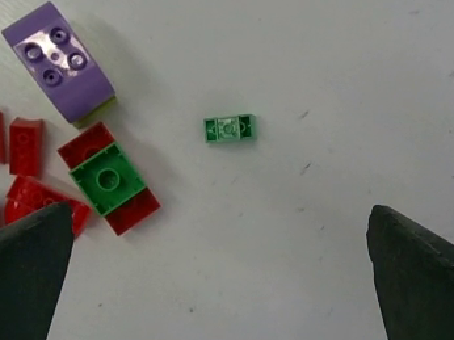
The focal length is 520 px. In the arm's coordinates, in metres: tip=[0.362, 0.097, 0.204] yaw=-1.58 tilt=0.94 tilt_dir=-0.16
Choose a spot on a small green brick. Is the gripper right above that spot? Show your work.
Small green brick: at (108, 177)
Going straight down, the gripper lands at: (174, 195)
Offset right in the picture ≈ -0.041 m
Offset up in the picture ≈ 0.012 m
Picture right, in the arm's axes = (cos(yaw), sin(yaw)) = (cos(-1.58), sin(-1.58)) = (-0.009, -1.000)
Picture up, in the arm's axes = (-sin(yaw), cos(yaw)) = (1.000, -0.009)
Move = offset right × picture right + offset up × picture up = -0.041 × (-0.009, -1.000) + 0.012 × (1.000, -0.009) = (0.012, 0.041) m
Target = tip + move = (0.362, 0.097) + (0.012, 0.041) = (0.374, 0.138) m
Length of the move = √(0.012² + 0.041²) = 0.043 m
Lined up (within 0.02 m)? 0.043 ≥ 0.02, so no
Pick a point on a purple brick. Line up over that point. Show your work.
Purple brick: at (43, 40)
Going straight down, the gripper lands at: (174, 195)
Offset right in the picture ≈ -0.073 m
Offset up in the picture ≈ 0.084 m
Picture right, in the arm's axes = (cos(yaw), sin(yaw)) = (cos(-1.58), sin(-1.58)) = (-0.009, -1.000)
Picture up, in the arm's axes = (-sin(yaw), cos(yaw)) = (1.000, -0.009)
Move = offset right × picture right + offset up × picture up = -0.073 × (-0.009, -1.000) + 0.084 × (1.000, -0.009) = (0.085, 0.072) m
Target = tip + move = (0.362, 0.097) + (0.085, 0.072) = (0.447, 0.169) m
Length of the move = √(0.085² + 0.072²) = 0.111 m
Lined up to begin with (within 0.02 m)? 0.111 ≥ 0.02, so no
